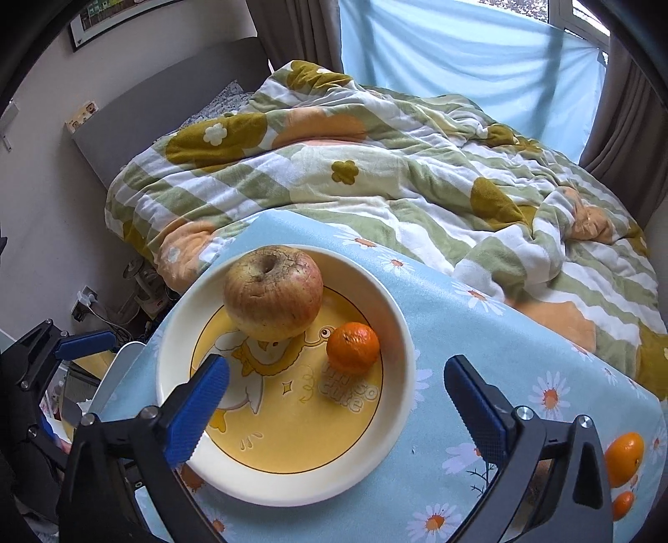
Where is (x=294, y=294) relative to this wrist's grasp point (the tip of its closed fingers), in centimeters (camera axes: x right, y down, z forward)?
(-2.5, -3.1, 2.8)

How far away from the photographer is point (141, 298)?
3.238 ft

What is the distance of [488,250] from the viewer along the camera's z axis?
0.355 meters

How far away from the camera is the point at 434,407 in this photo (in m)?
0.168

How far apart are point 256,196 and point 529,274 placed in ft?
1.994

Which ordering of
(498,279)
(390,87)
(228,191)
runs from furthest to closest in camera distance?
(390,87) > (228,191) > (498,279)

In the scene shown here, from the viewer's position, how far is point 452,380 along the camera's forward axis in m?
0.099

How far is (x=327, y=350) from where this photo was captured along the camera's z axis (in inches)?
6.83

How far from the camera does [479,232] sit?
0.466 metres

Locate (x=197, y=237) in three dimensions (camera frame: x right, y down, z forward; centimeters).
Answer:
(-34.1, -11.9, 56.9)

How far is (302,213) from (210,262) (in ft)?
0.748

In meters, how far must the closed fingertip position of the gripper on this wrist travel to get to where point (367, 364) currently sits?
0.041

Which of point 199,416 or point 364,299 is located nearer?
point 199,416

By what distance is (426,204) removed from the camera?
1.713 ft

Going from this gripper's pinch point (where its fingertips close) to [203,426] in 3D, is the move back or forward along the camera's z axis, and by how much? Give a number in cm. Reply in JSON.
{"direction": "back", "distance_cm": 4.9}

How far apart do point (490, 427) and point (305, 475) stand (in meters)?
0.133

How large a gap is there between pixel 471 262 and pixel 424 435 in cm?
28.7

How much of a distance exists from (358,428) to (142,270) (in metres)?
1.180

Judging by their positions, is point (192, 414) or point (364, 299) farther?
point (364, 299)

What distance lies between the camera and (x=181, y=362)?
189mm

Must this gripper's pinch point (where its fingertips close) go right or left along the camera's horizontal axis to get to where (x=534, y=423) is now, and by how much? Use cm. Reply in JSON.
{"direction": "right", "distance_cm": 6.4}

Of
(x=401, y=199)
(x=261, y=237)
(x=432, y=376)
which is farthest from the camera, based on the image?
(x=401, y=199)

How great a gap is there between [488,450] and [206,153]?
85.5cm

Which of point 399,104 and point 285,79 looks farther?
point 285,79

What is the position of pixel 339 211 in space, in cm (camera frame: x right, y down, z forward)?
(1.0, -15.7, 53.2)

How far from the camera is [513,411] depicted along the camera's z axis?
6.3cm

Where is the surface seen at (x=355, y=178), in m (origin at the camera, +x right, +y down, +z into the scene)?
(0.050, -0.249, 0.557)
